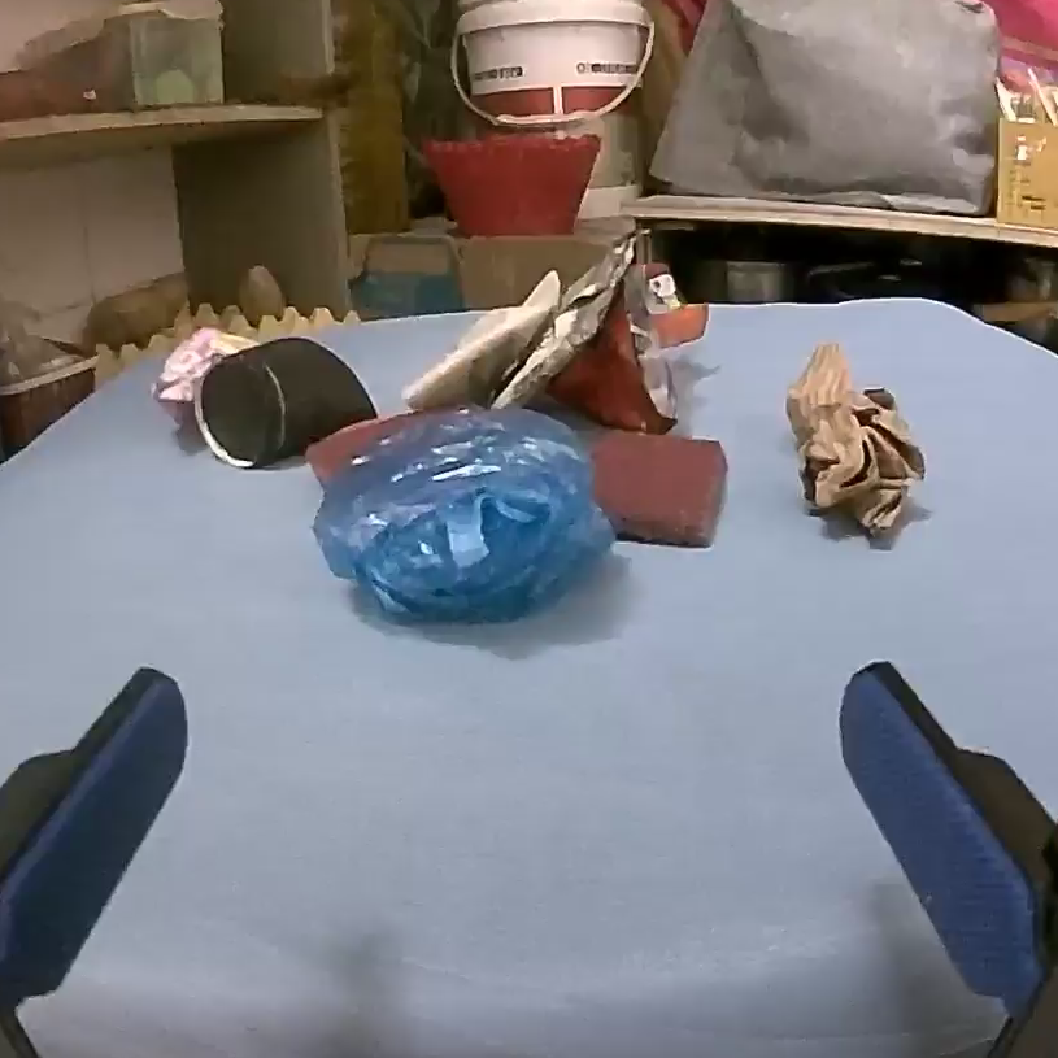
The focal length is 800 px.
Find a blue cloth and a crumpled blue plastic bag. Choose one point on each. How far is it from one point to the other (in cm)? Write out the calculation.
Blue cloth: pixel (506, 817), depth ≈ 17.2 cm
Crumpled blue plastic bag: pixel (461, 525), depth ≈ 21.6 cm
Gap across the image ≈ 6.6 cm
Depth gap = 21.6 − 17.2 = 4.4 cm
Straight-line distance = √(gap across the image² + depth gap²) = √(6.6² + 4.4²) = 7.9 cm
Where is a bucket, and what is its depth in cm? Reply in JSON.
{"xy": [552, 51], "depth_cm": 106.2}
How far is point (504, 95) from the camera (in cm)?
110.9
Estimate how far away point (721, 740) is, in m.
0.190
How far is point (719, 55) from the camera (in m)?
1.004
